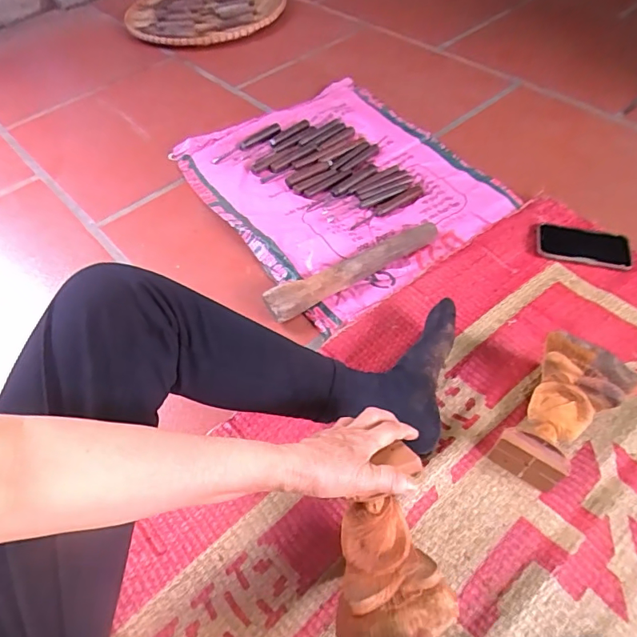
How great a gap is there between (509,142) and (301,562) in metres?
0.913

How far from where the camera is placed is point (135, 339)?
1.434ft

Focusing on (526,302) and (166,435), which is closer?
(166,435)

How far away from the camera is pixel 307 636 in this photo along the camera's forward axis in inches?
19.75

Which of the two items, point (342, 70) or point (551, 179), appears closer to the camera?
point (551, 179)

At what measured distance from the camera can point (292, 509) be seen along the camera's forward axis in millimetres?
578

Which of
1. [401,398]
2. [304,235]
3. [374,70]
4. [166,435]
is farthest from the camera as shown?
[374,70]

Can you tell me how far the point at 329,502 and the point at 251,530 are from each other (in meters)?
0.099

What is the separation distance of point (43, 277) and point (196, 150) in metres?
0.402

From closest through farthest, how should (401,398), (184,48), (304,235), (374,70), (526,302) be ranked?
1. (401,398)
2. (526,302)
3. (304,235)
4. (374,70)
5. (184,48)

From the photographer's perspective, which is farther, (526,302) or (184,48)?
(184,48)

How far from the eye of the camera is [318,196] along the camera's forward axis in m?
0.909

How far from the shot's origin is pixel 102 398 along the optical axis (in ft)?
1.420

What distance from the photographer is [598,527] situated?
0.541 m

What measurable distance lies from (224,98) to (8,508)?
44.05 inches

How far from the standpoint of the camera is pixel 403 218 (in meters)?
0.851

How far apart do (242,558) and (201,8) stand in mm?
1479

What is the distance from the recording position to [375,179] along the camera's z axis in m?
0.921

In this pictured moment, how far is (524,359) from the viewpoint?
2.168ft

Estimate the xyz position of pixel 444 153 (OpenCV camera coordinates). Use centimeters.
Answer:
(25.4, -33.3, 94.6)

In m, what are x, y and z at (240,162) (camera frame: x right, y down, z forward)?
(-0.164, -0.328, 0.989)

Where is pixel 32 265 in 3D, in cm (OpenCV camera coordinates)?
(-53.2, -9.9, 87.2)

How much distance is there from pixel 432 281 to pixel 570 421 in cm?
29.2
